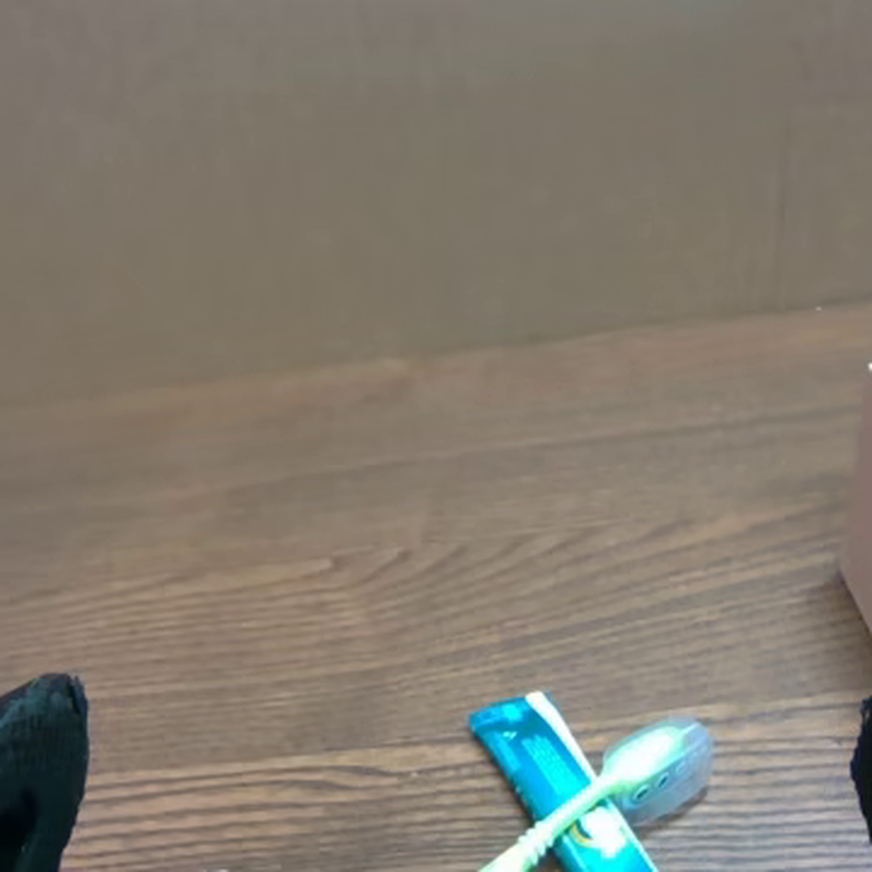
shift to point the jaws at the toothbrush at (650,752): 58 mm right / 136 mm down
shift to point the jaws at the small toothpaste tube at (519,730): 16 mm right / 149 mm down
gripper advance to level with the small toothpaste tube at (519,730): 140 mm
fingertip plane to the toothbrush at (650,752): 118 mm
